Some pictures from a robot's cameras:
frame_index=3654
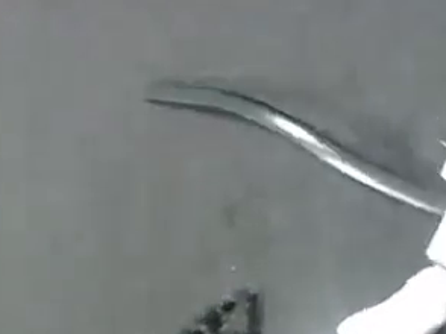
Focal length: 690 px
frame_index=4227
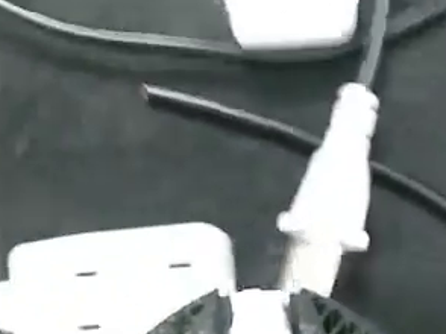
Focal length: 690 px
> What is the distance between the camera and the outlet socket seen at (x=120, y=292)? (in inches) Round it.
6 inches
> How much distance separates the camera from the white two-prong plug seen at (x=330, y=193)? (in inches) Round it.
6 inches
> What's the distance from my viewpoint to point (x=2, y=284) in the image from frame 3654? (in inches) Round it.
11 inches
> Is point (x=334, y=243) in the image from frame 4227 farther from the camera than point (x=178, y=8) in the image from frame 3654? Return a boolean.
false
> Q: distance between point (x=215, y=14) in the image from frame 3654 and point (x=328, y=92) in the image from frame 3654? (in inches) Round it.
2 inches
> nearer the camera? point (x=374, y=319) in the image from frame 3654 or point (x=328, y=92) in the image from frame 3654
point (x=374, y=319) in the image from frame 3654
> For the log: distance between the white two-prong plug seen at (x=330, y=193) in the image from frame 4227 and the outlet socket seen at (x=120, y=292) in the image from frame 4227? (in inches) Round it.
2 inches
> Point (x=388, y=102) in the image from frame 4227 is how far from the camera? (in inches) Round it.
7 inches
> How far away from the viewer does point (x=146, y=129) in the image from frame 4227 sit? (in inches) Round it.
7 inches
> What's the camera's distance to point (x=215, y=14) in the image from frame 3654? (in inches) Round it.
8 inches
